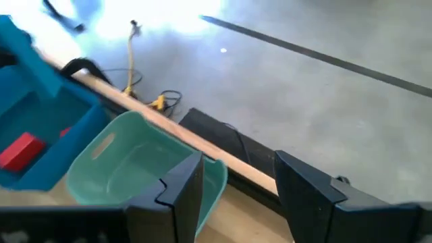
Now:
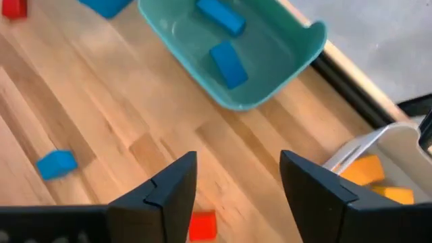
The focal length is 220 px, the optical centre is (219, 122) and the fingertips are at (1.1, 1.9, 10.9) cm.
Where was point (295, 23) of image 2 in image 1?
[206, 161]
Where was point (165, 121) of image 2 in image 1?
out of view
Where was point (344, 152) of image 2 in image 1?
out of view
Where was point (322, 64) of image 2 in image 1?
[234, 181]
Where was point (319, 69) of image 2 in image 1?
[235, 185]
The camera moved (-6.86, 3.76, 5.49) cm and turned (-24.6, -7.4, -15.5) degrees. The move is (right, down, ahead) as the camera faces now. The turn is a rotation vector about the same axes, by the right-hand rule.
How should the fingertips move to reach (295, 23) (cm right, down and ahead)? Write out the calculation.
In image 1: (206, 161)
Lens distortion: small
With the camera's turn undone = (206, 161) rotated by (24.6, 7.4, 15.5) degrees = (238, 65)
Disparity in x = 238 - 295 = -57 px
Pixels from centre = 238 - 219 = 19 px
Depth = (focal length × move right - pixels from centre × move ahead) / disparity = (220 × (-6.86) - 19 × 5.49) / (-57) = (-1509.2 - 104.31) / (-57) = -1613.51 / (-57) = 28.3 cm
Right of the camera ≈ 9.9 cm
Down from the camera ≈ -12.8 cm
Offset = (right, down, depth) - fingertips = (9.9, -12.8, 28.3) - (1.1, 1.9, 10.9) = (8.8, -14.7, 17.4) cm
Would the fingertips close on that exact spot? no
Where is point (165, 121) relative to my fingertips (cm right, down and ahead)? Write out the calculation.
In image 1: out of view, so can't triangulate
Depth ≈ 32.2 cm
Right of the camera = (x - centre x) × depth / focal length = (165 - 219) × 32.2 / 220 = -7.9 cm
Down from the camera = (y - centre y) × depth / focal length = (121 - 122) × 32.2 / 220 = -0.1 cm
Offset = (right, down, depth) - fingertips = (-7.9, -0.1, 32.2) - (1.1, 1.9, 10.9) = (-9.0, -2.0, 21.3) cm
Would the fingertips close on that exact spot? no
